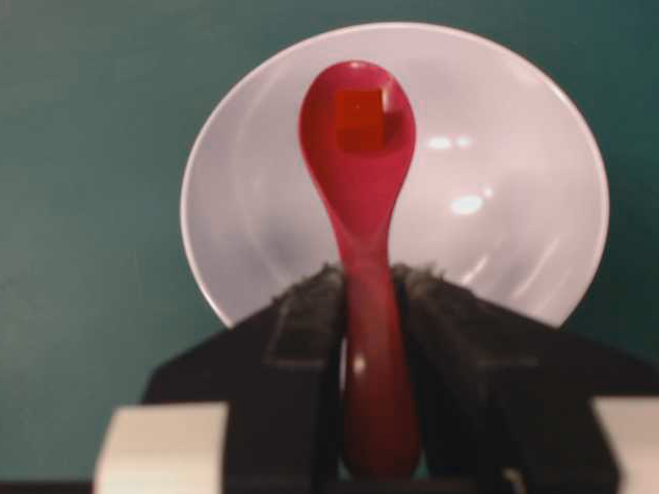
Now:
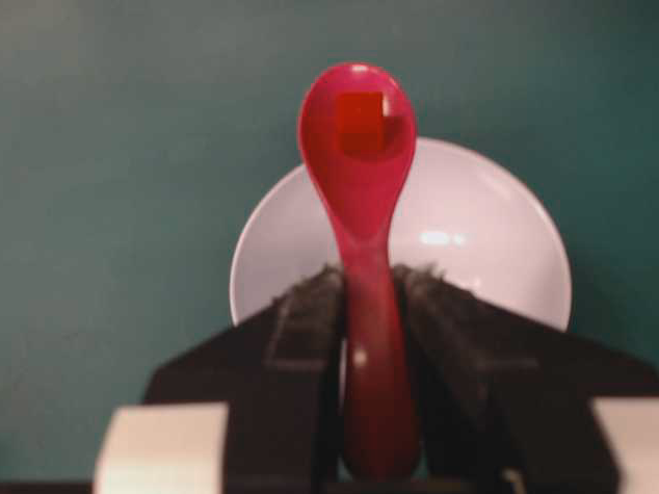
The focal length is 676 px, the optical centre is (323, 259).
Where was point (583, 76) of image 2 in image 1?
out of view
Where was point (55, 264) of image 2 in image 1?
out of view
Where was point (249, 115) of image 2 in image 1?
[208, 21]
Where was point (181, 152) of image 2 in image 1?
[129, 67]
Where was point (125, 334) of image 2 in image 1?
[67, 281]
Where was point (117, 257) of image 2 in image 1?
[56, 192]
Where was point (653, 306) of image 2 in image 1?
out of view
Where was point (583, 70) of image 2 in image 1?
out of view
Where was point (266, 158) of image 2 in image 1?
[229, 69]
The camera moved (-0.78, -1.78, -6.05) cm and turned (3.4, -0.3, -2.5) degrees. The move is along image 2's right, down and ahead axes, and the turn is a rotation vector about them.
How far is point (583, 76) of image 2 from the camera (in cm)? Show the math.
Same point in image 1: out of view, so can't triangulate
Estimated depth ≈ 43.3 cm
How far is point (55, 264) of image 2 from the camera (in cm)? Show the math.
Same point in image 1: out of view, so can't triangulate
Estimated depth ≈ 39.5 cm
